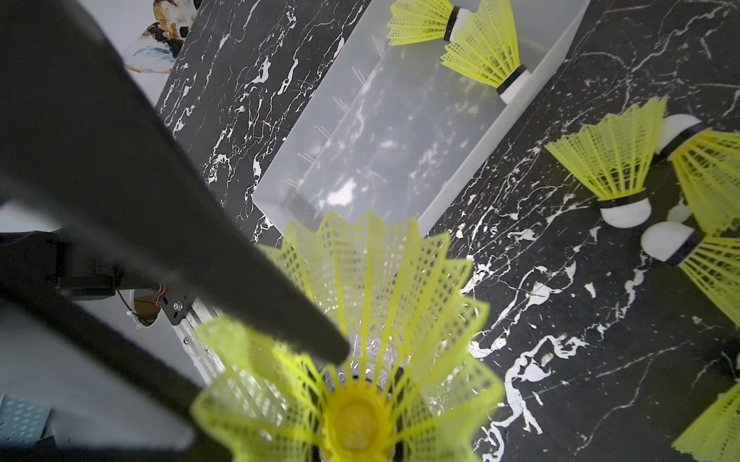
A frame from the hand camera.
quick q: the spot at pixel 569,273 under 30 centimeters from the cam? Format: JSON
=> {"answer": true}
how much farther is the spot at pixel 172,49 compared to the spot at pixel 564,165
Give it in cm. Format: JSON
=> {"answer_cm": 34.3}
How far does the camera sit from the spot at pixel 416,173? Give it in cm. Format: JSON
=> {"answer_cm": 27.8}
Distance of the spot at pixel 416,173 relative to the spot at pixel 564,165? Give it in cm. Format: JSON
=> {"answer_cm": 12.6}
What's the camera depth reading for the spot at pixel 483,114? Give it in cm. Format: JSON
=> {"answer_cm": 25.7}
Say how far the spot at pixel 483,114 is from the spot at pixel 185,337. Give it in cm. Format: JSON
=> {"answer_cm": 49.6}
